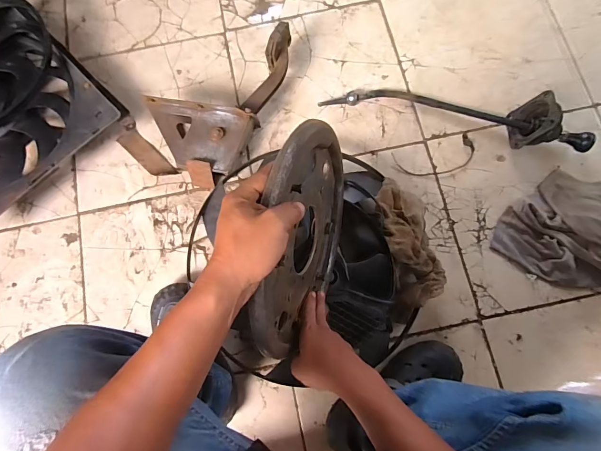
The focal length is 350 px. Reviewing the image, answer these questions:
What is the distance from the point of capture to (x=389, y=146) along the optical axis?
81.2 cm

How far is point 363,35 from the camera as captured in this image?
0.864 m

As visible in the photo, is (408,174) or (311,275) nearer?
(311,275)

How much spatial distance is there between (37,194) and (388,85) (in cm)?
84.2

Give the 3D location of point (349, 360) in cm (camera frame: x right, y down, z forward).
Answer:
(5.6, 15.6, 41.1)

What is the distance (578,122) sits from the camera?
79.2 cm

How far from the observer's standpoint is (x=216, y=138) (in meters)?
0.744

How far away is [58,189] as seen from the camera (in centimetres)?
78.4

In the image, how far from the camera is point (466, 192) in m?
0.783

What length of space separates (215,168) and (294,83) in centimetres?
29.0

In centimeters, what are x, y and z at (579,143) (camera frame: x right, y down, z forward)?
(58.4, -17.3, 75.2)

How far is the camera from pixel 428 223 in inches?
30.47

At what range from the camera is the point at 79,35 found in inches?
34.15

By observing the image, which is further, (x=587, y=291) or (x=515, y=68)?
(x=515, y=68)

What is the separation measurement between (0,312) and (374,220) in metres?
0.788

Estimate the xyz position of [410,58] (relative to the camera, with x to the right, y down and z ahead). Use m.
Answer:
(0.261, -0.397, 0.845)

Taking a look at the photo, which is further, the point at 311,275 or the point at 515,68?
the point at 515,68

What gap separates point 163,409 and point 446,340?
608 mm

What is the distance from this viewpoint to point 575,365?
68.8 cm

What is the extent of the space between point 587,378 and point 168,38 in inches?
45.90

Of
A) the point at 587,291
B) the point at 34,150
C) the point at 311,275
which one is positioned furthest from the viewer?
the point at 34,150

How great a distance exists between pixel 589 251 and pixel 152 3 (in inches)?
45.29

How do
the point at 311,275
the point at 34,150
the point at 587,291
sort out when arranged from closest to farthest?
the point at 311,275 → the point at 587,291 → the point at 34,150
